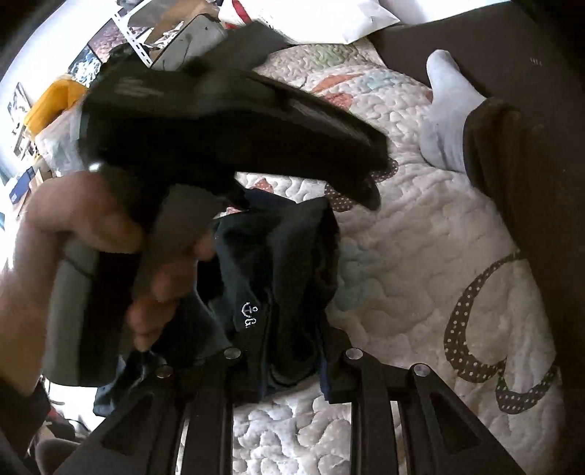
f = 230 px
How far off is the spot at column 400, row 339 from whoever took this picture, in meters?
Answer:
0.113
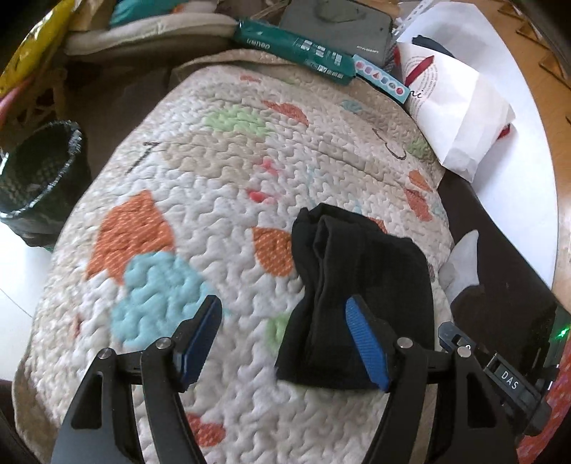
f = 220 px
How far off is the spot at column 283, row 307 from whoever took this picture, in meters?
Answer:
0.195
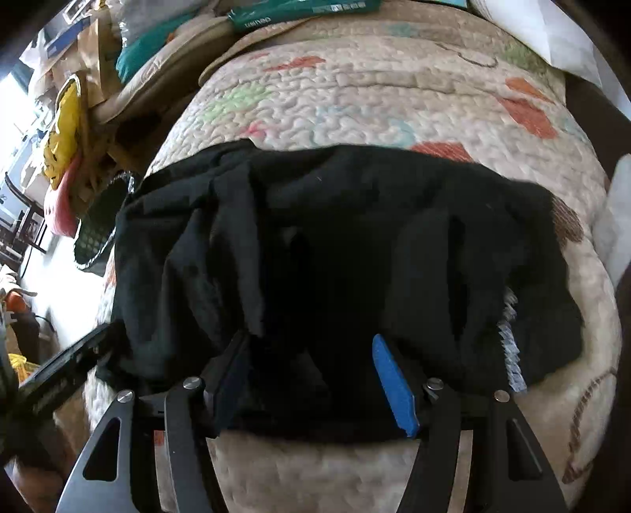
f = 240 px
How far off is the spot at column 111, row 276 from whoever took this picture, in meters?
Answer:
0.197
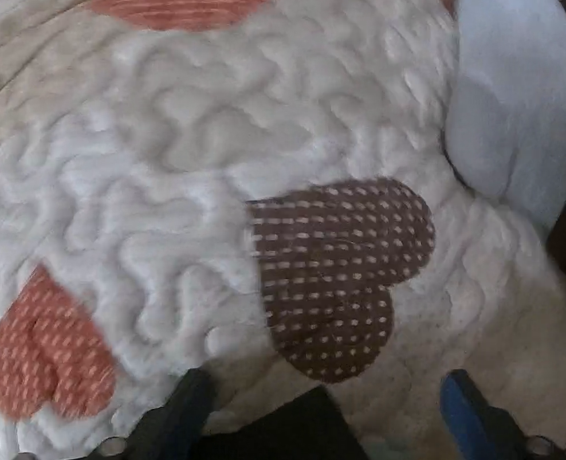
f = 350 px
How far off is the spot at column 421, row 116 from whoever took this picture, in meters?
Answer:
0.139
